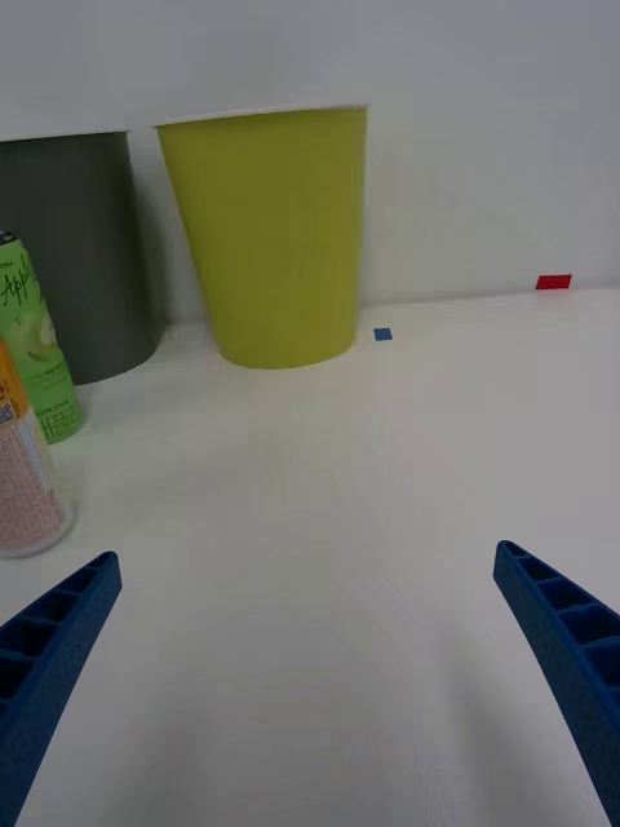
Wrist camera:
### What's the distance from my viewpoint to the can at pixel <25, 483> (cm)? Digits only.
28.8

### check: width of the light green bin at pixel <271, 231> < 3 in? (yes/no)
No.

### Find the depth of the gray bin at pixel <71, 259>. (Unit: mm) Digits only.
477

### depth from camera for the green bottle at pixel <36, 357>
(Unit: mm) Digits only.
397

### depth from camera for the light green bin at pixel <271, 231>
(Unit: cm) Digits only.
45.3

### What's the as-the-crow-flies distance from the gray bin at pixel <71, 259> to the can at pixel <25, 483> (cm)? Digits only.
27.3

